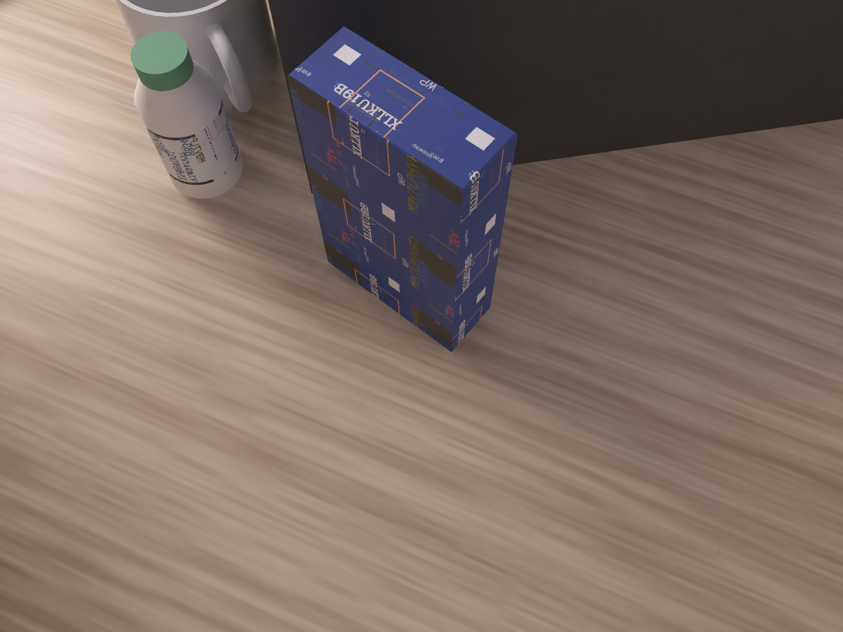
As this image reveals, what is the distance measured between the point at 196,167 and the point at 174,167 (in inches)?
0.55

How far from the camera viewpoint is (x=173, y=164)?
1.583 feet

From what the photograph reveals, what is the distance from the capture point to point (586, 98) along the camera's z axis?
47.4 cm

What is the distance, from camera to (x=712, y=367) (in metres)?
0.460

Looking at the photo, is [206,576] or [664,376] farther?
[664,376]

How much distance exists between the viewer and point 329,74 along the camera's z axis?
34.5 cm

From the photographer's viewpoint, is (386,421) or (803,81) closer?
(386,421)

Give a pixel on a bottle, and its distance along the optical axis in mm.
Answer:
(185, 116), 446 mm

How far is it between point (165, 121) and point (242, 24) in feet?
0.303

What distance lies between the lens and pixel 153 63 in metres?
0.426

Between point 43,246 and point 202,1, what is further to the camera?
point 202,1

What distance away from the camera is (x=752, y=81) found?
485 mm

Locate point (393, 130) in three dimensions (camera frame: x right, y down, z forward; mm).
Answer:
(-11, -76, 332)

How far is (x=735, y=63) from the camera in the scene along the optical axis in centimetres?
46.7

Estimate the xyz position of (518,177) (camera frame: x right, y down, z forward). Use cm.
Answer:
(6.2, -8.9, 51.7)

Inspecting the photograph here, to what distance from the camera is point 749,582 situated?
0.409 meters

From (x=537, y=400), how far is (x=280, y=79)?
0.928 feet

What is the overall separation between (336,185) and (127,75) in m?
0.248
